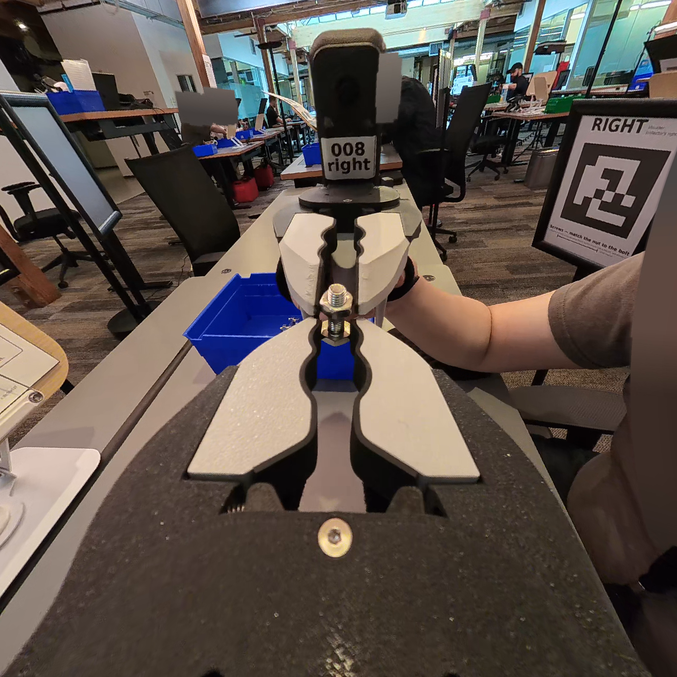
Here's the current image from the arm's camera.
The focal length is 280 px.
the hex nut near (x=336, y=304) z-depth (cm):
11.8
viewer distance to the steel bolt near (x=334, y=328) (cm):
12.5
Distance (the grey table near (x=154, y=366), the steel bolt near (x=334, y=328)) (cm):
55.9
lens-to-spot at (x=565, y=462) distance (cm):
47.7
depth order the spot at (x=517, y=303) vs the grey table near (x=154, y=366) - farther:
grey table near (x=154, y=366)
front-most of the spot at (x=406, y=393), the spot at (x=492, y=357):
spot at (x=406, y=393)
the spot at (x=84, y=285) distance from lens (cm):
262.7
